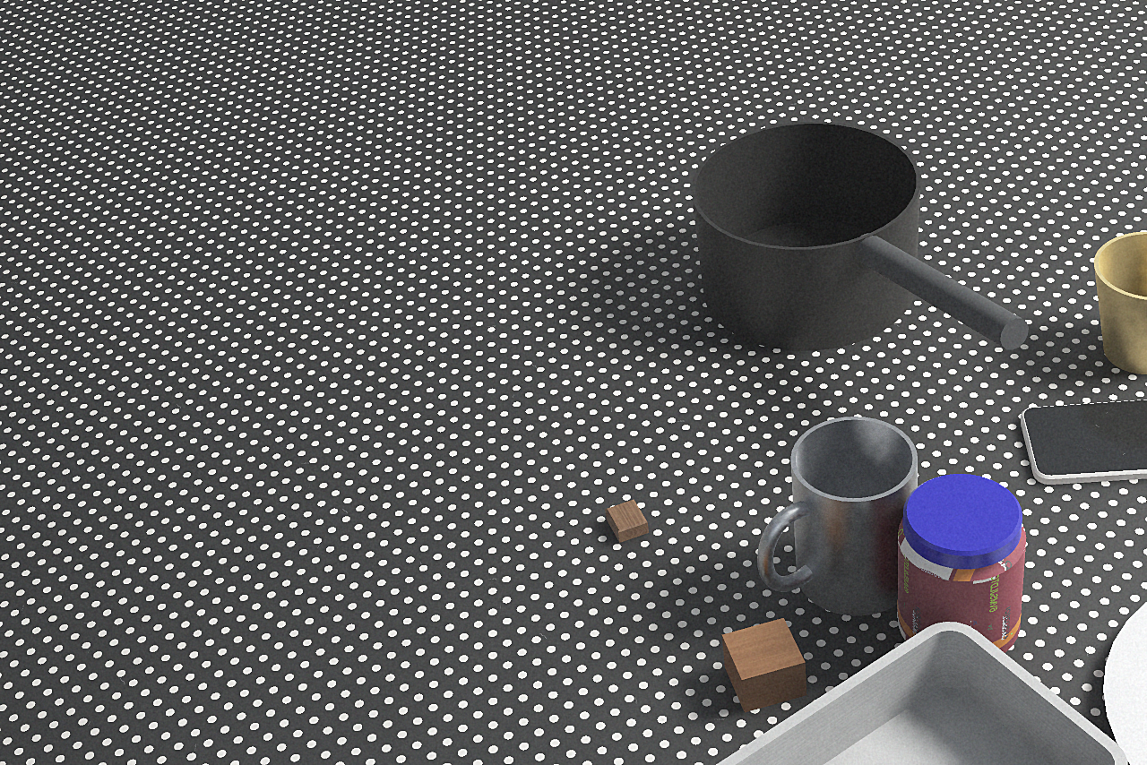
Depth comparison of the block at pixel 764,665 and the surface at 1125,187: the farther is the surface at 1125,187.
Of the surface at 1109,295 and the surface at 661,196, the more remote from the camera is the surface at 661,196.
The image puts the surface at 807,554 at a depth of 1.10 metres.
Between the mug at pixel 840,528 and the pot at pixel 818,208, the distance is 0.43 metres.
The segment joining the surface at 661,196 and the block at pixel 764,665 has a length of 0.55 metres.
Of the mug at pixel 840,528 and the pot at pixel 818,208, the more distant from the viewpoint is the pot.
